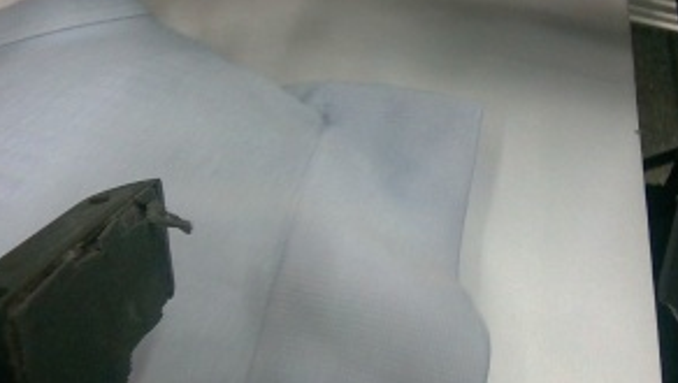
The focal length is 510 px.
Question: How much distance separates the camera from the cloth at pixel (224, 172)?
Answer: 197 mm

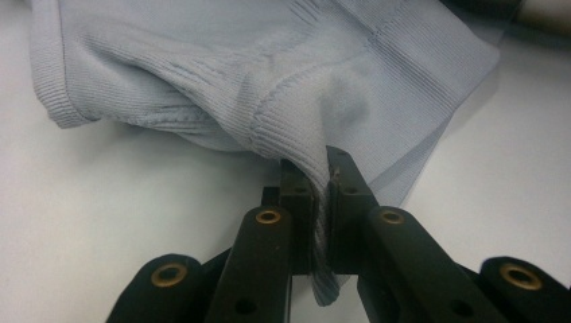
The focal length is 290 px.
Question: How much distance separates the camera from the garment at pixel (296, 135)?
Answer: 93 mm

